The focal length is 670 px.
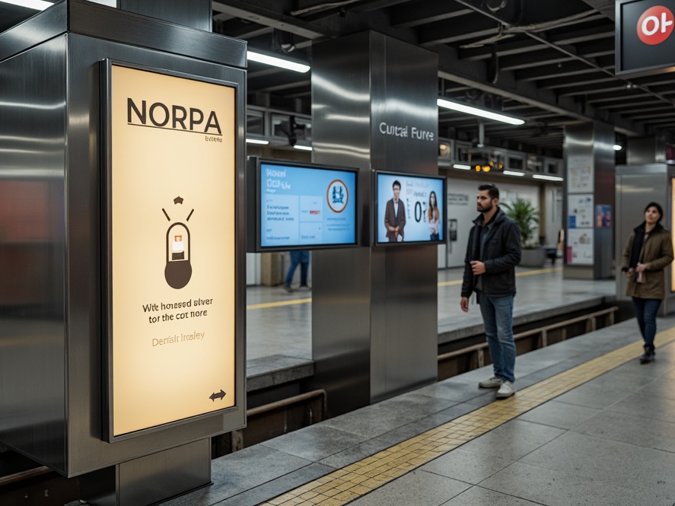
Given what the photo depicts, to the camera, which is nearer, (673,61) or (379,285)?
(673,61)

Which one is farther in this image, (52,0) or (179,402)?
(52,0)

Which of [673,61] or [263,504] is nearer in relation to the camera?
[263,504]

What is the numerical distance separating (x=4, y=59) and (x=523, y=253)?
60.7ft

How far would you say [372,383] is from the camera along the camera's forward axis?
5957mm

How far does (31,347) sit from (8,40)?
1614 millimetres

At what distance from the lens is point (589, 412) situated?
5318 millimetres

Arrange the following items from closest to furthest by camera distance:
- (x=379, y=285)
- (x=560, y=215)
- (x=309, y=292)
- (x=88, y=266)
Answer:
(x=88, y=266) → (x=379, y=285) → (x=309, y=292) → (x=560, y=215)

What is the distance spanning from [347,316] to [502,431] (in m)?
1.80

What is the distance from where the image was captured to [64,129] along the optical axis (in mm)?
3099

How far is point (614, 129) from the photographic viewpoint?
582 inches

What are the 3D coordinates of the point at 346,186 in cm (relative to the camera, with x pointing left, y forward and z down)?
(-8, 566, -57)

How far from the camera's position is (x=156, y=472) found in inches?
146

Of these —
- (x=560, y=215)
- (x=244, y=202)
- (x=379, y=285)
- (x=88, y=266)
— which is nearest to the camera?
(x=88, y=266)

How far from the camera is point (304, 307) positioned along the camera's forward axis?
10.8 meters

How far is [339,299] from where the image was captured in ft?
20.3

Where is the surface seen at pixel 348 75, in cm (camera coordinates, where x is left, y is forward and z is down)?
(-10, 608, -163)

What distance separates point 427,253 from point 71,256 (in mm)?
4087

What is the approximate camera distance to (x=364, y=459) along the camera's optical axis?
4.35 meters

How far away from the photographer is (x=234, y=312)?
12.7 feet

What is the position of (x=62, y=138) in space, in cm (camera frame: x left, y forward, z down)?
(129, 311, -54)

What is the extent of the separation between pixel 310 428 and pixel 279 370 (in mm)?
1121

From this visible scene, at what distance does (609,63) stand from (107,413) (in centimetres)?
869
